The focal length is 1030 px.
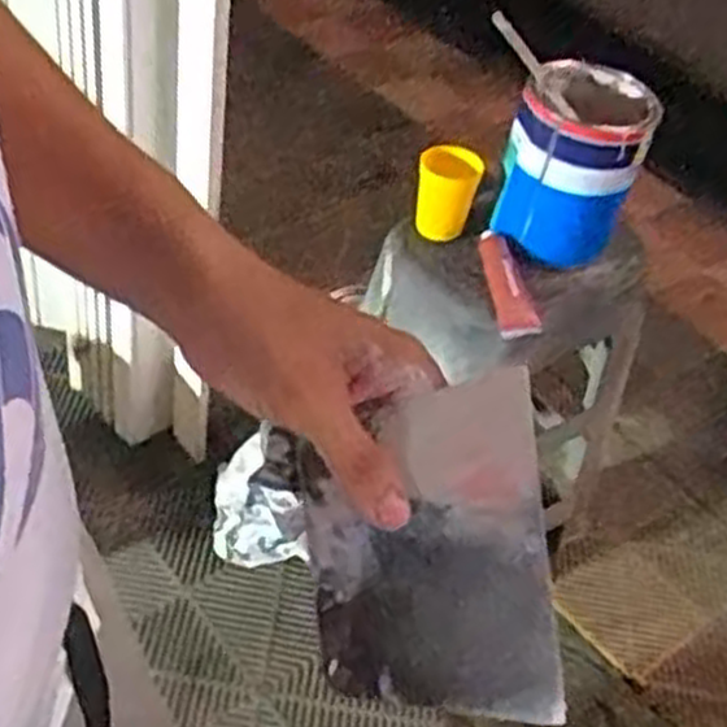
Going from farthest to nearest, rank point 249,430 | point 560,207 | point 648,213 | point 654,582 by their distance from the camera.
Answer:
point 648,213, point 654,582, point 249,430, point 560,207

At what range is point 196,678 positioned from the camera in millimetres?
1513

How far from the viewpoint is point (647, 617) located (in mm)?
1811

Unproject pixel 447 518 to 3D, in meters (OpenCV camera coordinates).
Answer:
(0.035, 0.066, 0.434)

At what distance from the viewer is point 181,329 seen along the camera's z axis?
441 mm

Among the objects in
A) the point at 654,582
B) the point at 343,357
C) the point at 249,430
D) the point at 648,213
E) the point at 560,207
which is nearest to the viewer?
the point at 343,357

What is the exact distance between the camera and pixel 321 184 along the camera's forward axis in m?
2.788

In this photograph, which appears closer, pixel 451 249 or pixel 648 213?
pixel 451 249

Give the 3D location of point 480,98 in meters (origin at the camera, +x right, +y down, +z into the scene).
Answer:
(0.312, -0.707, 2.754)

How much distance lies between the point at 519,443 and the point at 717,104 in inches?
92.92

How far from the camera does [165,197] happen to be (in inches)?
16.95

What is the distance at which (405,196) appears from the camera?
2649 mm

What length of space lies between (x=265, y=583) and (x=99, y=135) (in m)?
1.197

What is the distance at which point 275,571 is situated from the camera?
1.567m

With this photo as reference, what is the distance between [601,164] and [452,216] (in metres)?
0.202

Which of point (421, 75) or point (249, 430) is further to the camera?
point (421, 75)

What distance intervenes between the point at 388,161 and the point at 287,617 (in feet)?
4.851

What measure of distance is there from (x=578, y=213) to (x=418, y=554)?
95.7 cm

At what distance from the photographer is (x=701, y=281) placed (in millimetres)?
2598

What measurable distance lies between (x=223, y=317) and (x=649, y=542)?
165.9cm

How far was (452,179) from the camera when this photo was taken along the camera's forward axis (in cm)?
130.7

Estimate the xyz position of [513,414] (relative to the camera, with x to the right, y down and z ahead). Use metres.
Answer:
(0.062, 0.021, 0.429)

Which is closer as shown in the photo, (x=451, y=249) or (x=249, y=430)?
(x=451, y=249)
